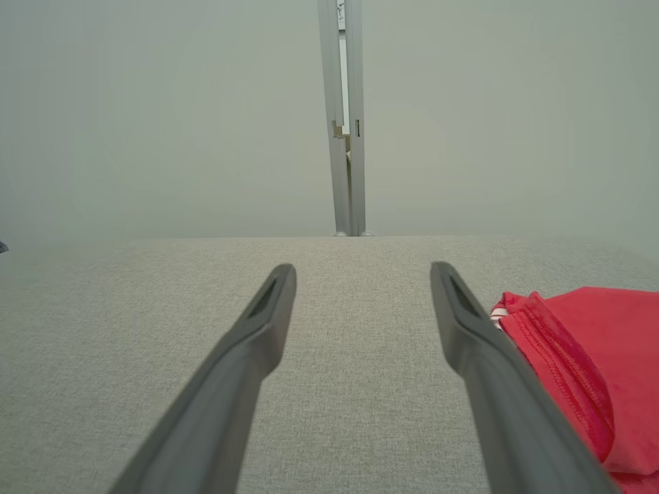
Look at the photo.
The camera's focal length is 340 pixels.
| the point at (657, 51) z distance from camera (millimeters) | 553 |
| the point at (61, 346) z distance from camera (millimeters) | 337 |
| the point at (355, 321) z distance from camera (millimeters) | 330 |
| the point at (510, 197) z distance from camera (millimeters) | 727 |
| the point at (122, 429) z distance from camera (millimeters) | 254 |
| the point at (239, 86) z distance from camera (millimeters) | 712 |
